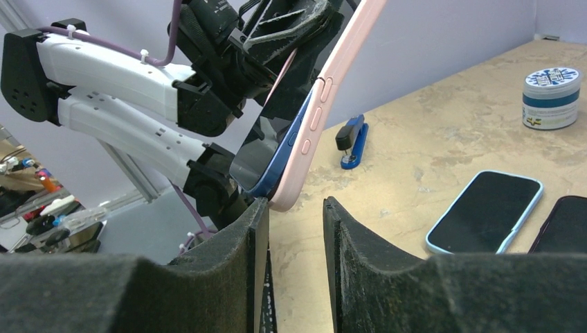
Is the pink phone case at pixel 363,19 sitting left or right of the fingertips?
Right.
Would the hand remain short of the pink phone case at pixel 363,19 following a 8.5 cm forward move along its axis? Return a boolean.
False
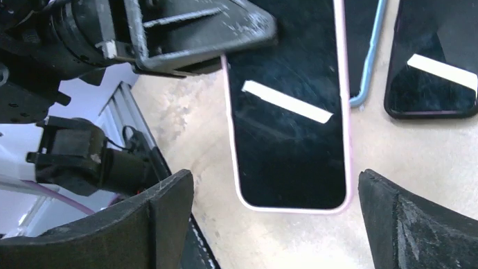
Is the pink case at pixel 346,82 sitting left or right of the fingertips?
Right.
Would the hand remain short of the light-blue case at pixel 368,65 following a 6.6 cm forward move along its axis? Return a boolean.
True
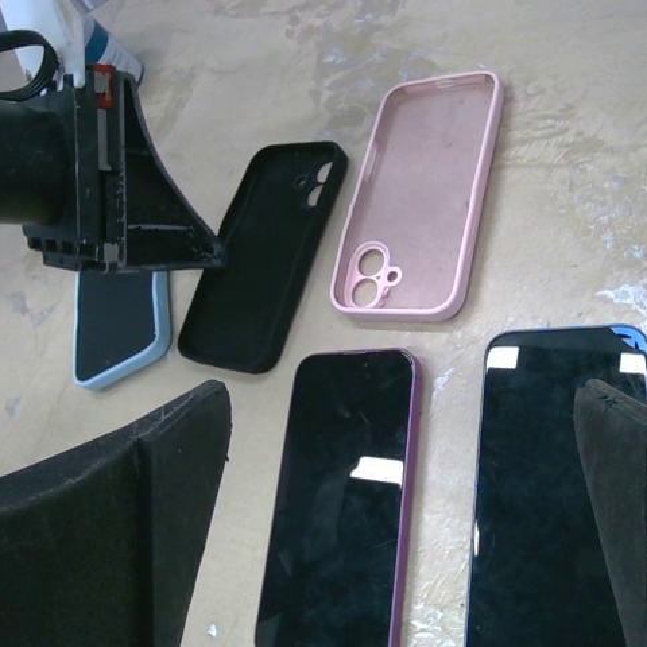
Is the bare purple-edged phone at pixel 344,502 sitting left or right of the fingertips?
Left.
Would the hand remain short of the bare purple-edged phone at pixel 344,502 following a 1.4 cm forward move along its axis? Return a boolean.
True
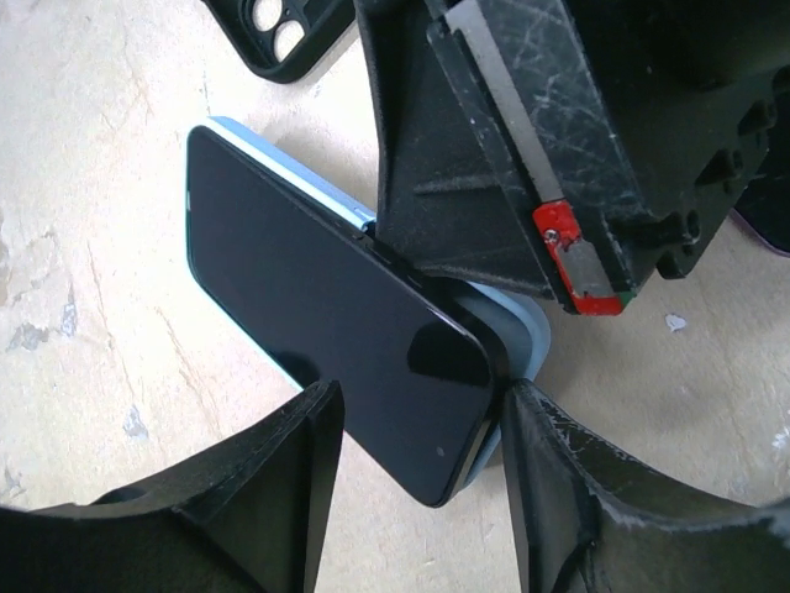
Is the black phone case at pixel 256,46 sitting left or right of the fingertips?
Left.
Would the hand remain short of the dark phone at pixel 353,321 following a 4 cm forward move along its axis? Return a boolean.
False
